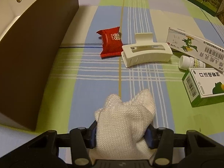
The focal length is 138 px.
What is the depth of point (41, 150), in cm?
6.2
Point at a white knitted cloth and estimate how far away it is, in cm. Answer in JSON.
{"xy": [124, 119], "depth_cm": 11.0}
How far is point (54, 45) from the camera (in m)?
0.21
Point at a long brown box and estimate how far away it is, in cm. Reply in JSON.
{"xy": [24, 53], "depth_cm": 12.7}
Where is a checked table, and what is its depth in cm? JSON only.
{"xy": [92, 86], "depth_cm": 20.2}
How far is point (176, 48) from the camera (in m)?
0.24
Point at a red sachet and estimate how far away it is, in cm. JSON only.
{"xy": [110, 43], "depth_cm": 23.0}
